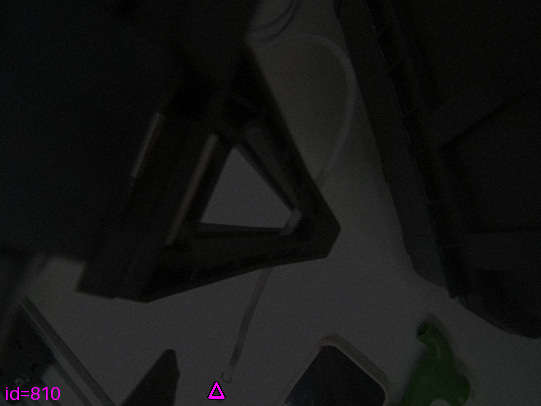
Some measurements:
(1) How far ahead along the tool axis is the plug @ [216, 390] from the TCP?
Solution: 4.1 inches
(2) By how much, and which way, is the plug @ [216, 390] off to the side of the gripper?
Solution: 1.3 inches to the left
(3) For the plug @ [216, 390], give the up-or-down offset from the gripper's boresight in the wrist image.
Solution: 7.4 inches down
